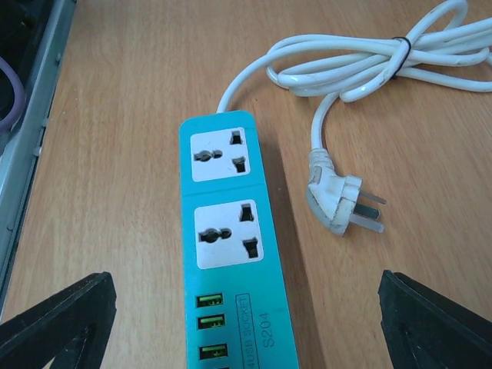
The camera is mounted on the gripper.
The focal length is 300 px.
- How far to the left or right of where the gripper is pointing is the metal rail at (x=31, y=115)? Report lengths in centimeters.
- Left 18.0 centimeters.
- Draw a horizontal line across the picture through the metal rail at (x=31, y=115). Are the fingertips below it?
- Yes.
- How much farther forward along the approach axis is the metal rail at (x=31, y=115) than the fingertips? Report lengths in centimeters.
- 17.6 centimeters.
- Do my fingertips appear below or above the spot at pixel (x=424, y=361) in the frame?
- Above.
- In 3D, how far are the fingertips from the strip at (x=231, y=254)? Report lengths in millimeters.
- 58 millimeters.
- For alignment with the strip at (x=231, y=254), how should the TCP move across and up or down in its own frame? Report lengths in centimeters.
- Left 0.7 centimeters, down 2.7 centimeters.
